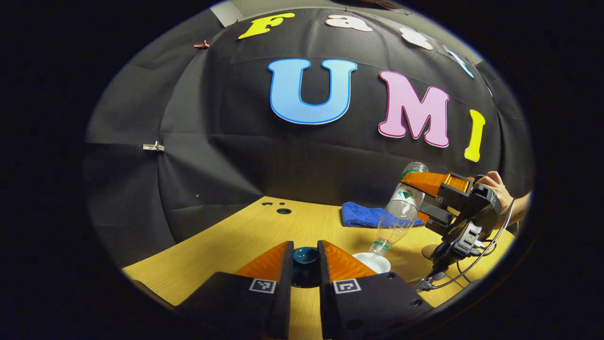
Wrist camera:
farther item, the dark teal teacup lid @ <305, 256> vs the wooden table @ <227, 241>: the wooden table
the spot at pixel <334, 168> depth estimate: 52.6 cm
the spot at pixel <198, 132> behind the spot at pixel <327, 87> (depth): 7.8 cm
